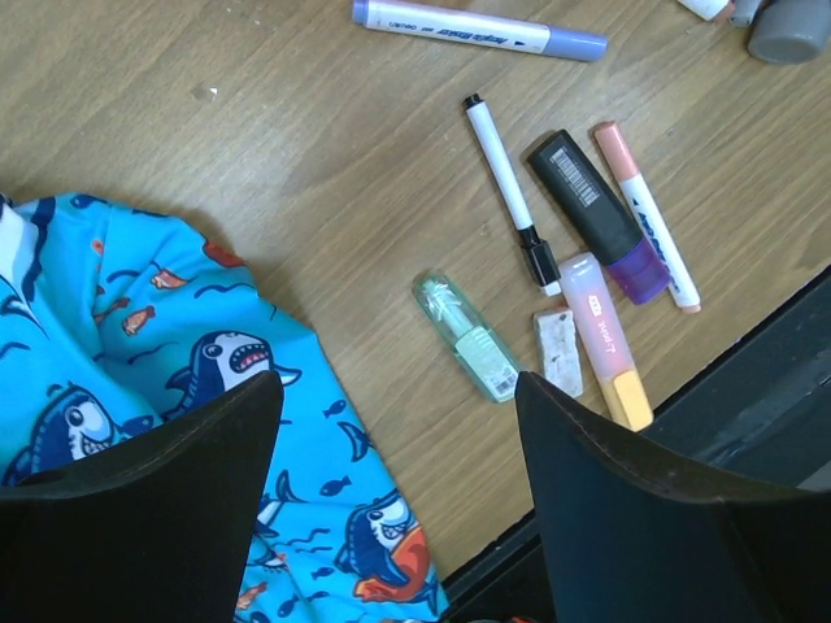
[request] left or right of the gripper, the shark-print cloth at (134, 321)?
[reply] Left.
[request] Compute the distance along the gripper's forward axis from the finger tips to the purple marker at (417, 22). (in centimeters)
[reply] 16.9 centimeters.
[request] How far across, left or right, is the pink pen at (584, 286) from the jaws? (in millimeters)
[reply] 97 millimeters to the right.
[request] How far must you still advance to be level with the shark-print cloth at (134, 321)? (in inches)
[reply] 2.4 inches.
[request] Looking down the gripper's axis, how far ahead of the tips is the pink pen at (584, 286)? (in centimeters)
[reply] 11.0 centimeters.
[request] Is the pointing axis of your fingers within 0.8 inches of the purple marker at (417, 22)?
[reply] Nope.
